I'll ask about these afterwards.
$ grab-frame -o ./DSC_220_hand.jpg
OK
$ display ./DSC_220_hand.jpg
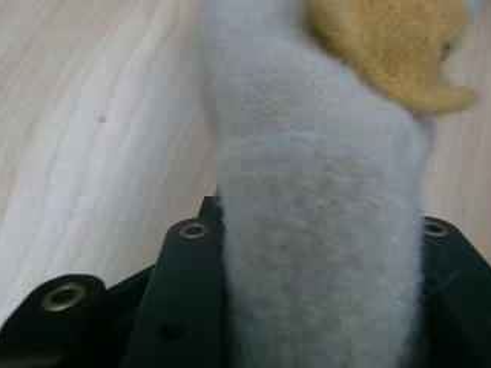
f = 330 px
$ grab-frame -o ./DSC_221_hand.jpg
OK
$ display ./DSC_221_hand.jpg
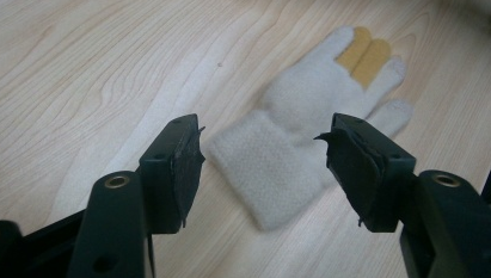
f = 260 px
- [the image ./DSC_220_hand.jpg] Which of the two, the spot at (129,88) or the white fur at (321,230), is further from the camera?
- the spot at (129,88)
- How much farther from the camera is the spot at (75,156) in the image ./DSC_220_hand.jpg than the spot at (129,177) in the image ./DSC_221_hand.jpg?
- 10.3 centimetres
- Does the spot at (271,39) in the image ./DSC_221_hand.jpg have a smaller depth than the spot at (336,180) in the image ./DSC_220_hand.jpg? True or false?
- false
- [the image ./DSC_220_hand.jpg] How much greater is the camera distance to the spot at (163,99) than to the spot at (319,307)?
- 13.0 centimetres
